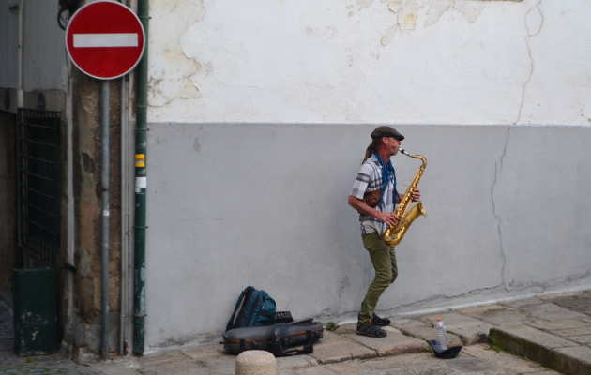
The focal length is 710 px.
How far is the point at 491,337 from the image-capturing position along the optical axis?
6660 millimetres

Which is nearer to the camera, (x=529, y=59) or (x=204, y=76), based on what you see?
(x=204, y=76)

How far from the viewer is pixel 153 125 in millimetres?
5871

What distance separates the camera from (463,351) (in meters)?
6.42

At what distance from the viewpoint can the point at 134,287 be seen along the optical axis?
5.91m

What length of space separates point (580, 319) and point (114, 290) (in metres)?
4.55

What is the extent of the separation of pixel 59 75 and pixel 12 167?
9.45ft

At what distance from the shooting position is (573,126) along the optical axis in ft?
25.8

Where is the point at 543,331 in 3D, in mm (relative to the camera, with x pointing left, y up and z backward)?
(-2342, -1359, -6660)

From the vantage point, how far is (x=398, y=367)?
588cm

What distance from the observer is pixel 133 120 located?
580cm

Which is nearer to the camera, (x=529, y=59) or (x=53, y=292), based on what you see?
(x=53, y=292)

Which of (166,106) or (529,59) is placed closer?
(166,106)

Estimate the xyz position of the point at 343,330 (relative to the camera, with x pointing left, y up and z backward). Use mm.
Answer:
(-462, -1369, -6750)

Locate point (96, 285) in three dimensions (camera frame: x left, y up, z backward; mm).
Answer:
(1651, -812, -5844)

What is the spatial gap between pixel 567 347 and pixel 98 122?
4.43 meters

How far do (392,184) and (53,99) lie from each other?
318cm

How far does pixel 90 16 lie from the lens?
17.9 ft

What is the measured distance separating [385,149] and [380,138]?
12 centimetres

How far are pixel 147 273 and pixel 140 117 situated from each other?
1305 mm

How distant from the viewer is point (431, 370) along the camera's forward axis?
580cm
